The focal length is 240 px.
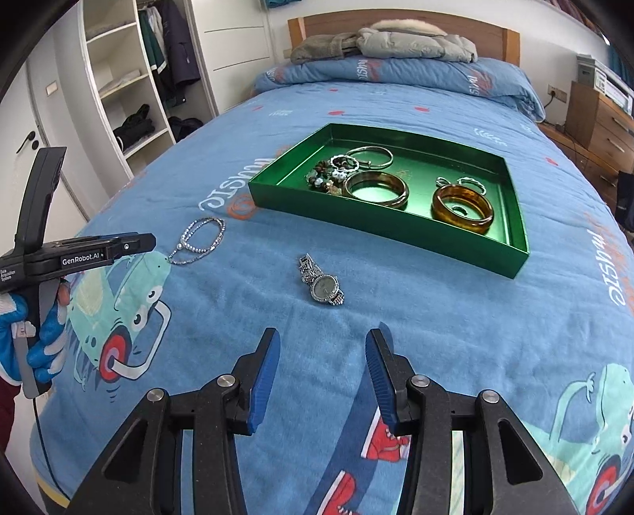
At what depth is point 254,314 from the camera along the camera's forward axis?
193 millimetres

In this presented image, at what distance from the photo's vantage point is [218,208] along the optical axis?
11.67 inches

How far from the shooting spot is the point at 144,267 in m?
0.257

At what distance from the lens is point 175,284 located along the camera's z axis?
23.0cm

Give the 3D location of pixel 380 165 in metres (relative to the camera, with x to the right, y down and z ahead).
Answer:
(0.079, -0.144, 0.307)

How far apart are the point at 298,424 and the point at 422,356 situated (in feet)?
0.315

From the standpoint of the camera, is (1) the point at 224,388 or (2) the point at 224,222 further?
(2) the point at 224,222

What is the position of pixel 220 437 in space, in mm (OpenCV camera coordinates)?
(-27, 44, 49)

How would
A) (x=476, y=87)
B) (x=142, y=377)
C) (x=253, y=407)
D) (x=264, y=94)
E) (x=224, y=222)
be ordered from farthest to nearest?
(x=264, y=94), (x=476, y=87), (x=224, y=222), (x=142, y=377), (x=253, y=407)

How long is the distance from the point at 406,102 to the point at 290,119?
0.381 meters

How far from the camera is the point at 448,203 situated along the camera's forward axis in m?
0.245

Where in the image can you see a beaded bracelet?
(325, 179)

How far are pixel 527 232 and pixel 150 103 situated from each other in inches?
63.86

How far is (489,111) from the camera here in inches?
23.39

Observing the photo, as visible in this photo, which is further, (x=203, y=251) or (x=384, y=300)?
(x=203, y=251)

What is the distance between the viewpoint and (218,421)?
0.055 m

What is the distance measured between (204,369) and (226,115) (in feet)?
3.149

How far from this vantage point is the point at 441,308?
0.565ft

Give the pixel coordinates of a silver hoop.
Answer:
[371, 155]
